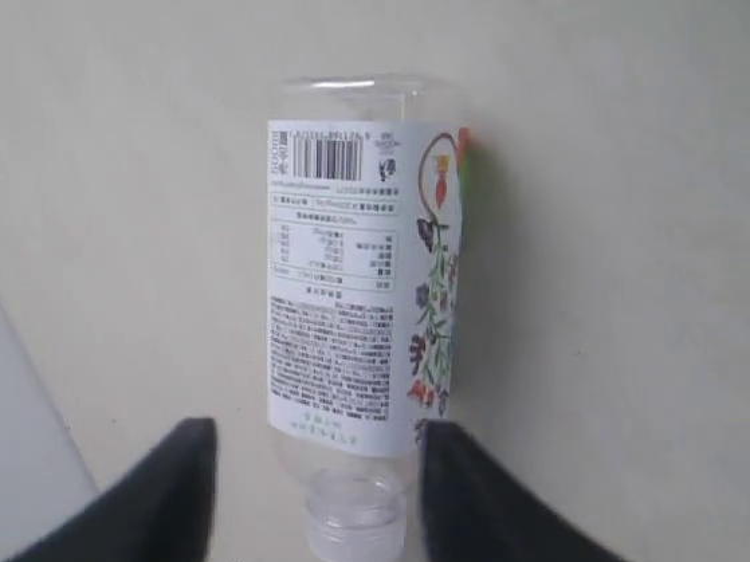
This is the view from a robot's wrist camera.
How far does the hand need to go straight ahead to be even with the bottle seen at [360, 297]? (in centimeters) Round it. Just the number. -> 10
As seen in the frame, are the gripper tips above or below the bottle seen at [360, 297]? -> below
